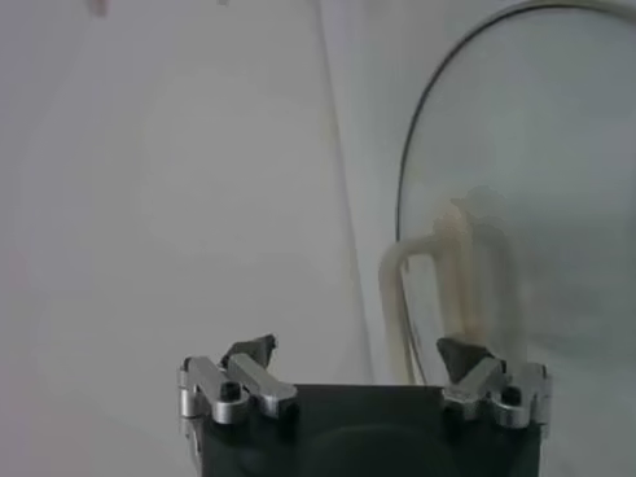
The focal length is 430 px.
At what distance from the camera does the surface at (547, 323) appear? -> Approximately 8.3 inches.
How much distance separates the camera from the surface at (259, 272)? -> Approximately 19.6 inches.
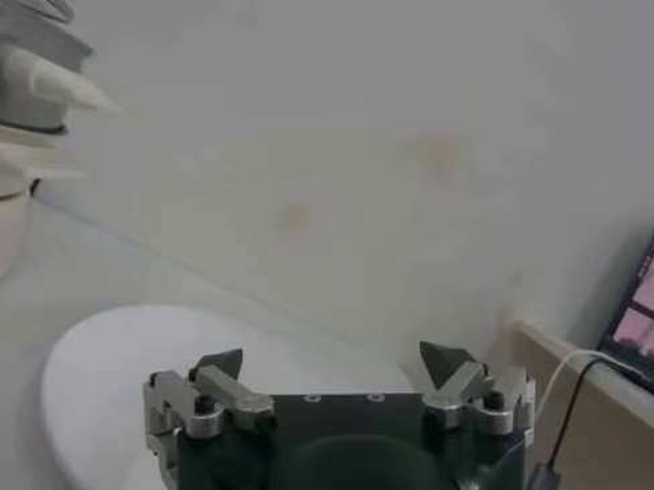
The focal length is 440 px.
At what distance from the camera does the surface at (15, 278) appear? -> Approximately 15.9 inches.
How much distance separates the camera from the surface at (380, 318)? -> Approximately 28.0 inches.
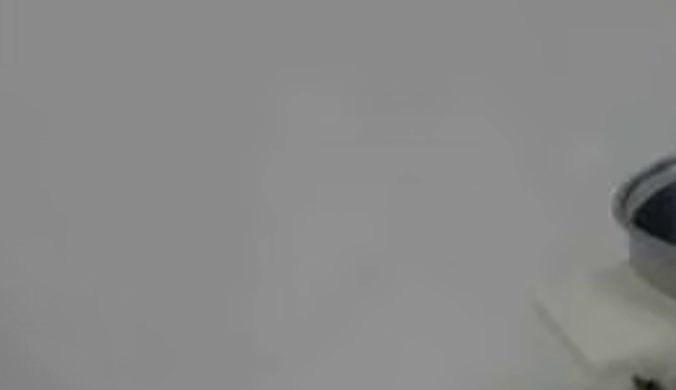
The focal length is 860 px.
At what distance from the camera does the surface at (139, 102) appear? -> Approximately 25.0 inches.
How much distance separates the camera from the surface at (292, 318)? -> Approximately 25.9 inches.
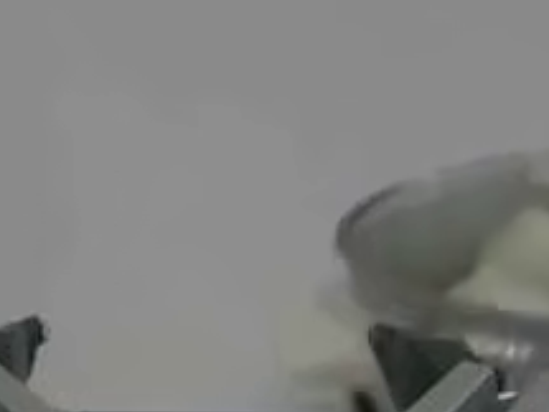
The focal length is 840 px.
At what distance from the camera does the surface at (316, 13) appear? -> Approximately 25.8 inches.
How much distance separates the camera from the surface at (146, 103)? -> Approximately 25.8 inches.
